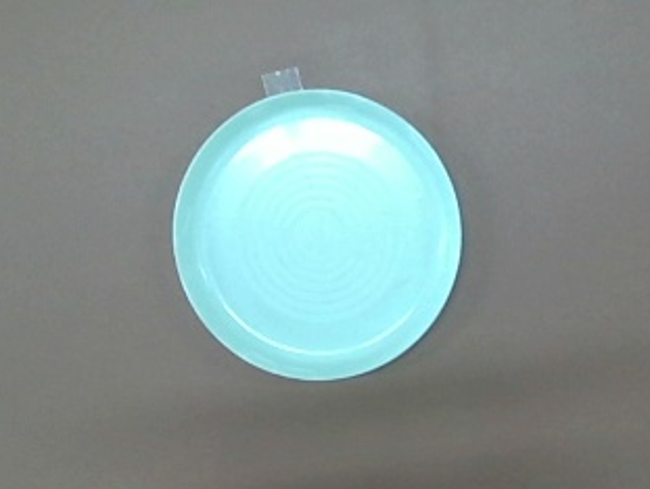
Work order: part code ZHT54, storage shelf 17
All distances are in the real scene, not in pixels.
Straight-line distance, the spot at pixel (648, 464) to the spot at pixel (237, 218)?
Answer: approx. 32.4 centimeters
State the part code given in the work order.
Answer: ZHT54
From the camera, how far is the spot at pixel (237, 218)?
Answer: approx. 53.9 centimeters
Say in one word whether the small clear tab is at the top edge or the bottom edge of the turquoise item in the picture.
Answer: top
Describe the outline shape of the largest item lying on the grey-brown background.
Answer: It is round.
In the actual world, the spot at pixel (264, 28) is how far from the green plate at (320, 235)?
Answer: approx. 13.5 centimeters
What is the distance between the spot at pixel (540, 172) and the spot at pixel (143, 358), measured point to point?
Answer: approx. 29.2 centimeters
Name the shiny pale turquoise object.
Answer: a plate
